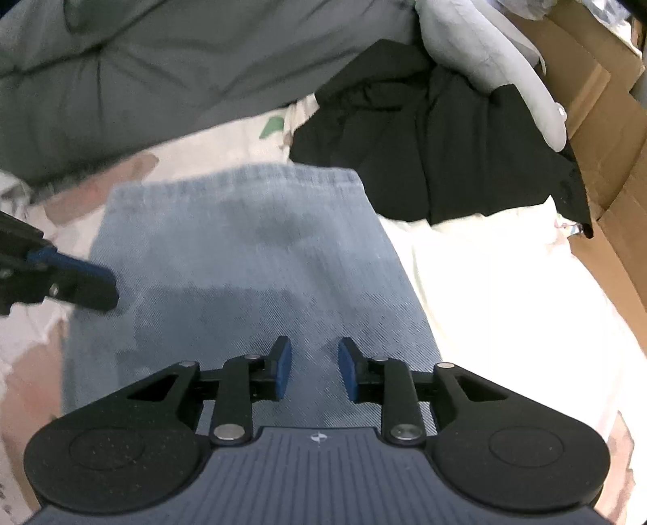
Q1. If I'm looking through this camera, how far away is the grey quilt @ 162,81?
A1. It's roughly 0.308 m from the lens.

Q2. If I'm looking through this camera, how far away is the light-grey garment @ 485,53?
A2. It's roughly 0.223 m from the lens.

Q3. If I'm looking through this camera, how far away is the pale bedsheet @ 506,283?
A3. It's roughly 0.222 m from the lens.

Q4. If I'm looking through this camera, how far away is the crumpled black garment @ 445,141?
A4. It's roughly 0.239 m from the lens.

Q5. If I'm looking through this camera, how far away is the spot at pixel 226,267?
A5. It's roughly 0.184 m from the lens.

Q6. If I'm looking through this camera, how far away is the spot at pixel 387,437?
A6. It's roughly 0.058 m from the lens.

Q7. Depth-wise, the spot at pixel 428,207 or the spot at pixel 320,107: which comes first?
A7. The spot at pixel 428,207, it seems.

